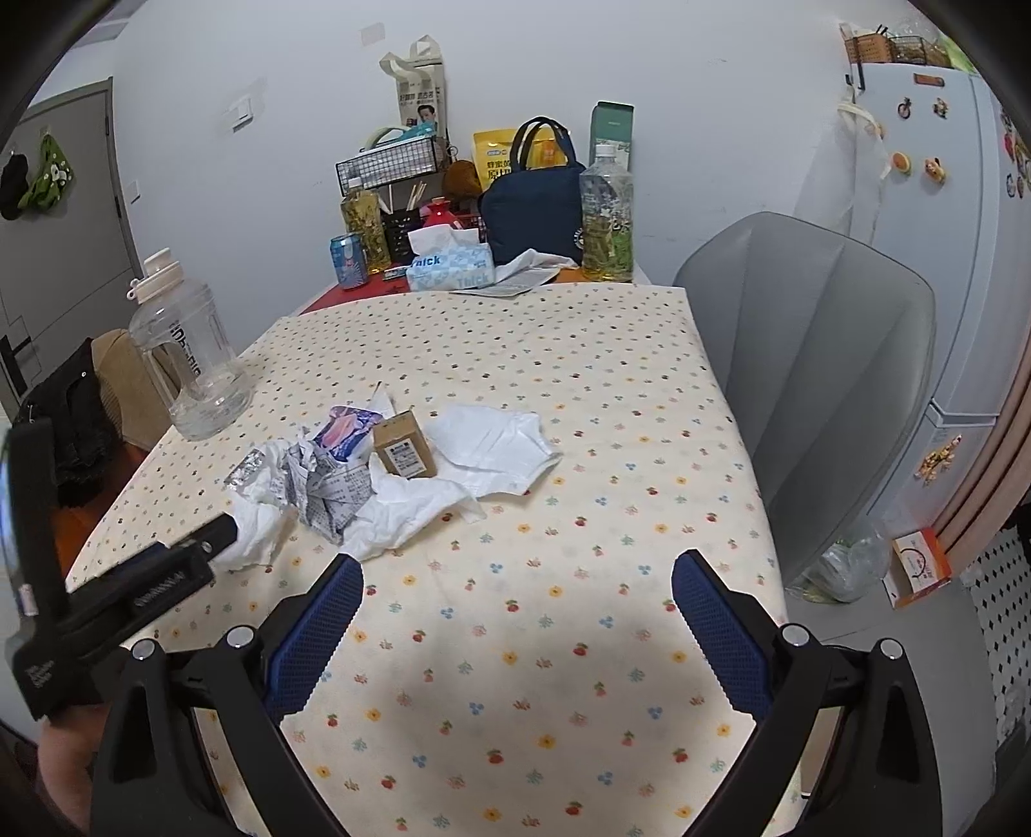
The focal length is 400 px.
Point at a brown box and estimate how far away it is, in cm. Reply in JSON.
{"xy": [403, 447], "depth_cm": 26.1}
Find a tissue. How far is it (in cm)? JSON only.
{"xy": [496, 444], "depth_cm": 29.1}
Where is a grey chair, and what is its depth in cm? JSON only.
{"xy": [805, 360], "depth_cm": 47.4}
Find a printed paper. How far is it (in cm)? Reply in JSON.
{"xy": [328, 489], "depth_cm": 23.3}
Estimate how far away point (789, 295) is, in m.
0.481
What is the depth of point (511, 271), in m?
0.625
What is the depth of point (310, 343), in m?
0.523
